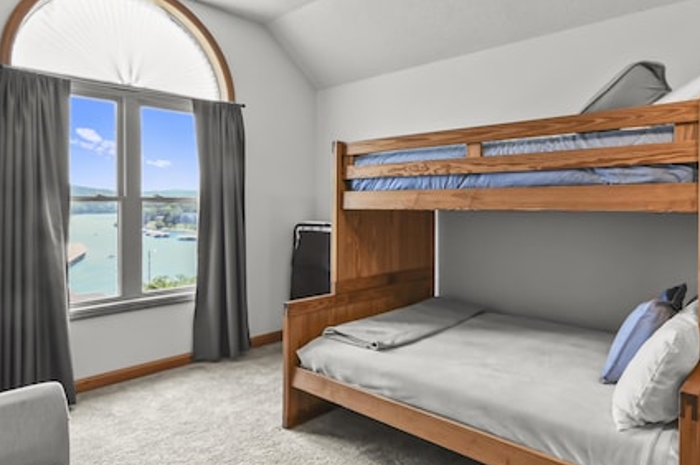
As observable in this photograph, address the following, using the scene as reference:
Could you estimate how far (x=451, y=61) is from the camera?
361cm

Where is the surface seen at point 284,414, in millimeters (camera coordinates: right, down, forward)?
(-344, 999, 2781)

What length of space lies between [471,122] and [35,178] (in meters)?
2.86

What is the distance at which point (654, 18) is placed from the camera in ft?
8.41

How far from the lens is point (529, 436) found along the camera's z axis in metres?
1.79

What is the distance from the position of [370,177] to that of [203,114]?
5.44ft

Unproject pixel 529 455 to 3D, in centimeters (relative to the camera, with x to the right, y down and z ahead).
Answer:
(67, 82, 178)

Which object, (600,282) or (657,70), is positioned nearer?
(657,70)

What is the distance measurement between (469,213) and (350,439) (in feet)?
5.75

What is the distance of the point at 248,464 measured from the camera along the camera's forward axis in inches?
96.0

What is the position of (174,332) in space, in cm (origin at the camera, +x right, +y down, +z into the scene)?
(-130, 74, 383)

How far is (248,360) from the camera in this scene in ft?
12.9

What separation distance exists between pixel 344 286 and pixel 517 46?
2013 mm

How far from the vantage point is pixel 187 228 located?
4008mm

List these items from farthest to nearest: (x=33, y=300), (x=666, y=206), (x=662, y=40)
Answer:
1. (x=33, y=300)
2. (x=662, y=40)
3. (x=666, y=206)

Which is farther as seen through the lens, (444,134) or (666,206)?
(444,134)

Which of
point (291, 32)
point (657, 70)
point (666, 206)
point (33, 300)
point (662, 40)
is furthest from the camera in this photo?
point (291, 32)

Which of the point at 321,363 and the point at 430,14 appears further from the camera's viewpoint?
the point at 430,14

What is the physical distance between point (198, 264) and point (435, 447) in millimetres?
2250

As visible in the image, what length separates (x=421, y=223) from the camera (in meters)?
3.48

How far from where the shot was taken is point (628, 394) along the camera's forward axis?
5.18 ft

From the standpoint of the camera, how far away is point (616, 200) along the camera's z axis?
1813 millimetres

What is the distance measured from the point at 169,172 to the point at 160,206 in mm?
278
